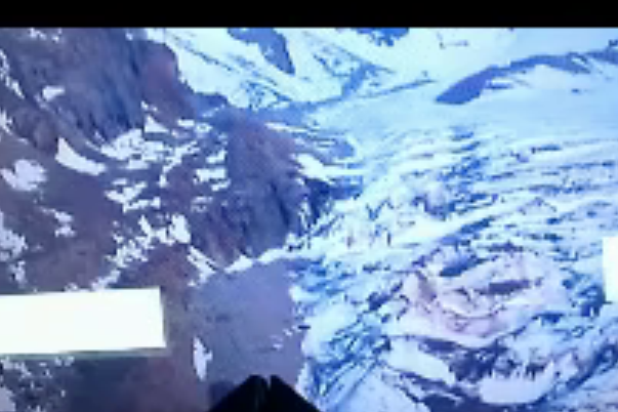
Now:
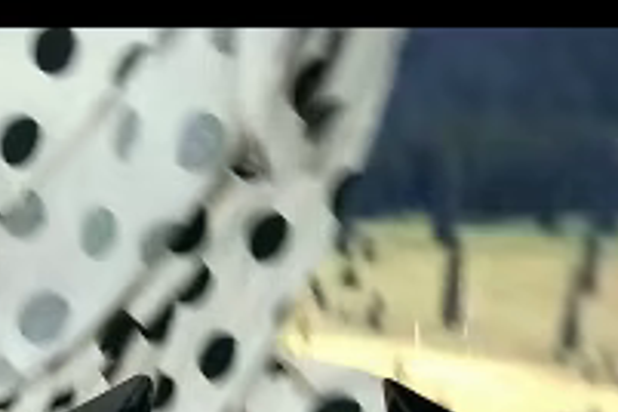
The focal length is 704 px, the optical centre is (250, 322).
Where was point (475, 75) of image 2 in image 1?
out of view
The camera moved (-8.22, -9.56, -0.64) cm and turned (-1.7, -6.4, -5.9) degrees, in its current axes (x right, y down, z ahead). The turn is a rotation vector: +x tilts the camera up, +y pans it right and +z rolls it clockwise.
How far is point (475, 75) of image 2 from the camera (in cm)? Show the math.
Same point in image 1: out of view, so can't triangulate
Estimated depth: about 33.7 cm
